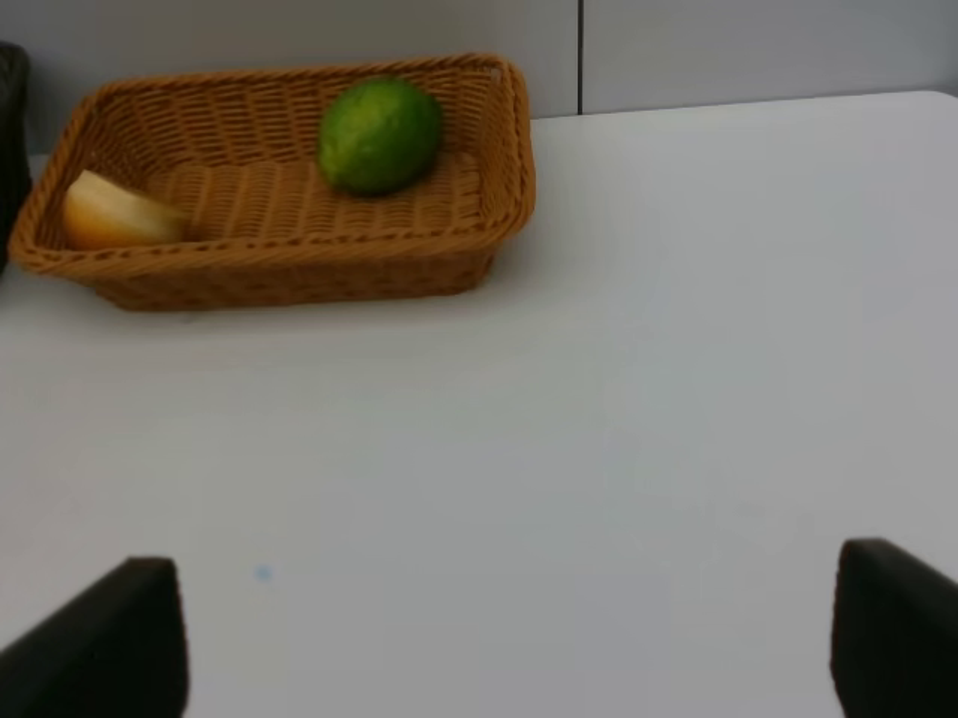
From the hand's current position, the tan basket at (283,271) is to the left.
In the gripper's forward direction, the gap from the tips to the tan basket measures 39.3 cm.
